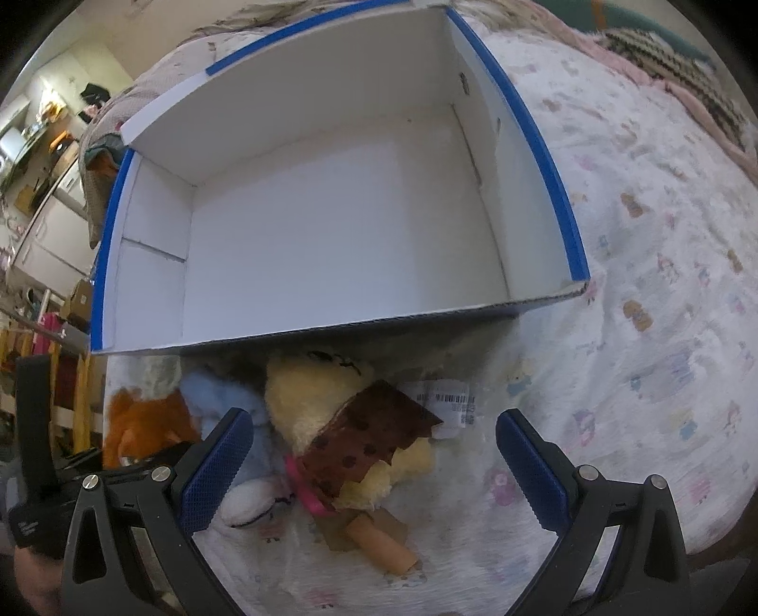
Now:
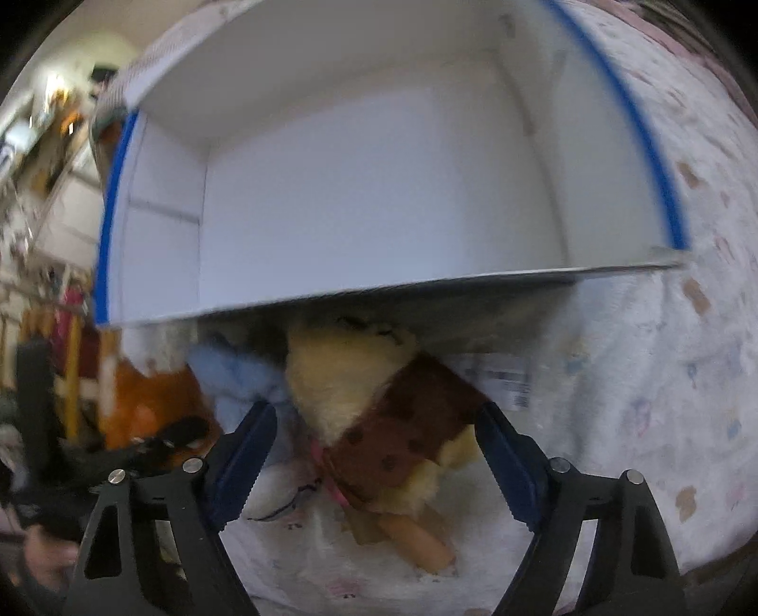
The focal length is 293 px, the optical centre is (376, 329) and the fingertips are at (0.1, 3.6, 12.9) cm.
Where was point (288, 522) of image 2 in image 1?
[267, 536]
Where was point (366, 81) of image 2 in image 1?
[341, 134]
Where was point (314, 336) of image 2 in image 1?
[289, 366]
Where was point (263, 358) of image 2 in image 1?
[245, 387]
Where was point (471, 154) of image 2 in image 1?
[427, 206]
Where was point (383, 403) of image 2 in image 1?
[343, 417]
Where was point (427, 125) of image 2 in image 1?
[390, 179]
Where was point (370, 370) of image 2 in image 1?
[334, 393]
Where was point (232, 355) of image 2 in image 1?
[220, 383]
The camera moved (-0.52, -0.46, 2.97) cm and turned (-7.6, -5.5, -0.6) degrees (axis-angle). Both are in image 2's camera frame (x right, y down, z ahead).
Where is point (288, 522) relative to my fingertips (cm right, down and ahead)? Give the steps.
In image 1: (267, 536)
Lens distortion: too large to triangulate
Depth by eye ≈ 17.2 cm
Right of the camera ≈ -6.4 cm
Down from the camera ≈ 14.1 cm
Offset = (right, down, depth) − fingertips = (-6.4, 14.1, 17.2) − (0.1, 3.6, 12.9) = (-6.5, 10.5, 4.3) cm
If I closed now, would that point be between the fingertips? no
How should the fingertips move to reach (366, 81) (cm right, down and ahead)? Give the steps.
In image 1: (341, 134)
Lens distortion: too large to triangulate
Depth by eye ≈ 19.3 cm
Right of the camera ≈ -0.9 cm
Down from the camera ≈ -22.4 cm
Offset = (right, down, depth) − fingertips = (-0.9, -22.4, 19.3) − (0.1, 3.6, 12.9) = (-1.0, -26.0, 6.4) cm
If I closed now, would that point be between the fingertips? no
